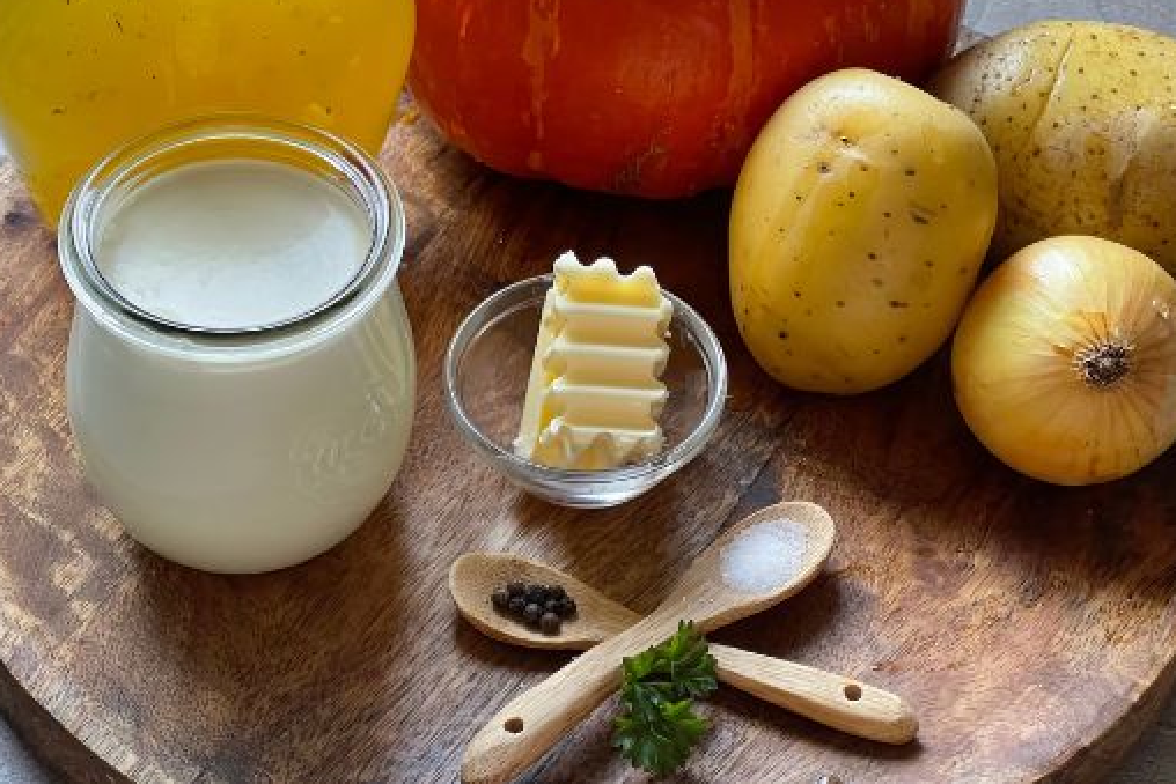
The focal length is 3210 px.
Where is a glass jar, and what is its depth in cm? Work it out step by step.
Location: (239, 341)
Edges: (225, 119), (248, 567)
Size in pixels = √((248 - 225)² + (567 - 119)²) = 449 px
Physical size ≈ 10.3 cm
Distance from the camera = focal length × physical size / size in pixels = 3210 × 10.3 / 449 = 73.6 cm
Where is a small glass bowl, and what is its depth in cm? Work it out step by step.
Location: (505, 380)
Edges: (443, 375), (718, 422)
Size in pixels = √((718 - 443)² + (422 - 375)²) = 279 px
Physical size ≈ 7.2 cm
Distance from the camera = focal length × physical size / size in pixels = 3210 × 7.2 / 279 = 82.8 cm
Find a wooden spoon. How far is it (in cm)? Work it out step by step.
Location: (728, 660)
Edges: (450, 577), (917, 729)
Size in pixels = √((917 - 450)² + (729 - 577)²) = 491 px
Physical size ≈ 11.5 cm
Distance from the camera = focal length × physical size / size in pixels = 3210 × 11.5 / 491 = 75.2 cm
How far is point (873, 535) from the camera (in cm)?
79.6
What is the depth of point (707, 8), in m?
0.835
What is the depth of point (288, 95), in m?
0.813
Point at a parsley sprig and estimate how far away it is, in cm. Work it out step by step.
Location: (665, 701)
Edges: (644, 771), (688, 623)
Size in pixels = √((688 - 644)² + (771 - 623)²) = 154 px
Physical size ≈ 3.6 cm
Distance from the camera = focal length × physical size / size in pixels = 3210 × 3.6 / 154 = 75.0 cm
